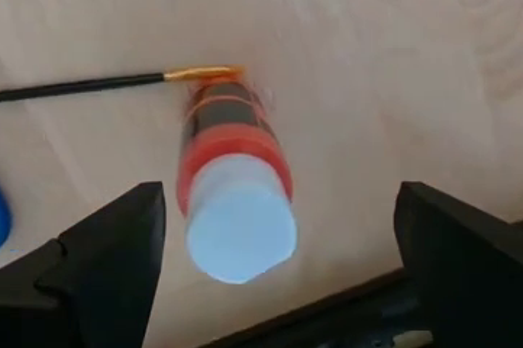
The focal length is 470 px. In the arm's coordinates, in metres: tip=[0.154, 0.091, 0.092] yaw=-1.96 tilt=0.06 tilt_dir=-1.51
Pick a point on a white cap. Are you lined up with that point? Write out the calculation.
White cap: pixel (239, 192)
Where the gripper would land: (271, 186)
Offset right in the picture ≈ -0.008 m
Offset up in the picture ≈ 0.001 m
Picture right, in the arm's axes = (cos(yaw), sin(yaw)) = (cos(-1.96), sin(-1.96)) = (-0.379, -0.925)
Picture up, in the arm's axes = (-sin(yaw), cos(yaw)) = (0.925, -0.379)
Move = offset right · picture right + offset up · picture up = -0.008 · (-0.379, -0.925) + 0.001 · (0.925, -0.379) = (0.004, 0.007) m
New position = tip + move = (0.154, 0.091) + (0.004, 0.007) = (0.158, 0.098) m
Distance to move = √(0.004² + 0.007²) = 0.008 m
Lined up (within 0.02 m)? 0.008 < 0.02, so yes
